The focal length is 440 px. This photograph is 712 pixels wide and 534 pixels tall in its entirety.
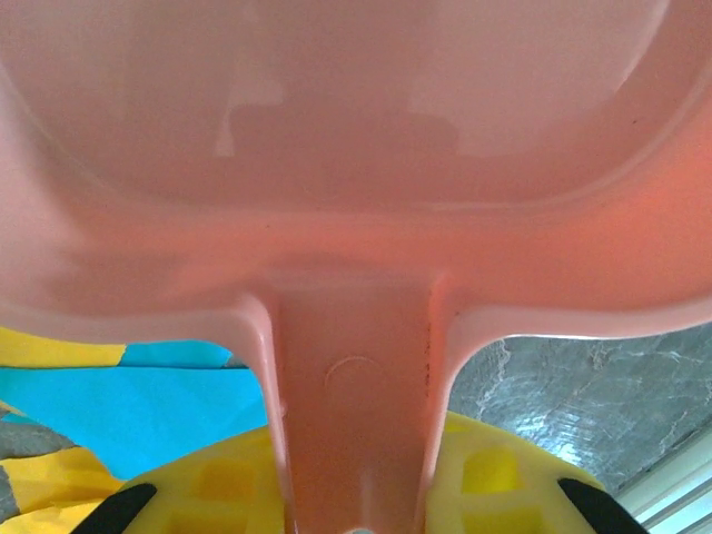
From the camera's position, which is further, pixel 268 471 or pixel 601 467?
pixel 601 467

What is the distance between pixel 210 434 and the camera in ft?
0.477

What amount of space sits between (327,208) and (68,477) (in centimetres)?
15.1

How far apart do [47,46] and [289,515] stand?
82 mm

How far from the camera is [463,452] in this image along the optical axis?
70mm

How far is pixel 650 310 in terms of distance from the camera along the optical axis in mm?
57

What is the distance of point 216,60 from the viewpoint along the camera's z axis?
7.2 cm

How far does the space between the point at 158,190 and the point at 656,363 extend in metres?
0.159

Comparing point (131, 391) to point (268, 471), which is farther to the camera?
point (131, 391)

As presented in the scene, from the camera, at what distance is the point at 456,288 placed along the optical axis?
0.194ft

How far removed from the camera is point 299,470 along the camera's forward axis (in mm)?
67

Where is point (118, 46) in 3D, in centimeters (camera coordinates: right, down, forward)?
(-3.8, -3.6, 7.0)

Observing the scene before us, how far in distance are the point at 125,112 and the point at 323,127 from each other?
1.34 inches

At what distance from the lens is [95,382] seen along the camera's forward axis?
127 mm

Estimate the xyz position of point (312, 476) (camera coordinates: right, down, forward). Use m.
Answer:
(-0.006, 0.032, 0.067)

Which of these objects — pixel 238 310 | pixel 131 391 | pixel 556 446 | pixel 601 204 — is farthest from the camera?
pixel 556 446

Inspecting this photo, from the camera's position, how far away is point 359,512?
0.232 feet

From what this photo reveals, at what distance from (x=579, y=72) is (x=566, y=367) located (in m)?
0.101

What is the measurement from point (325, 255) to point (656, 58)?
2.53 inches

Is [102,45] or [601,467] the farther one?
[601,467]

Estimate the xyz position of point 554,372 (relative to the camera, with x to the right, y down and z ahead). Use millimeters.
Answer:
(67, 34, 144)

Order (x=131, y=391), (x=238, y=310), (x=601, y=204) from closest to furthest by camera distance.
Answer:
(x=238, y=310) → (x=601, y=204) → (x=131, y=391)

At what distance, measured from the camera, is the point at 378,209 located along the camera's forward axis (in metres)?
0.080
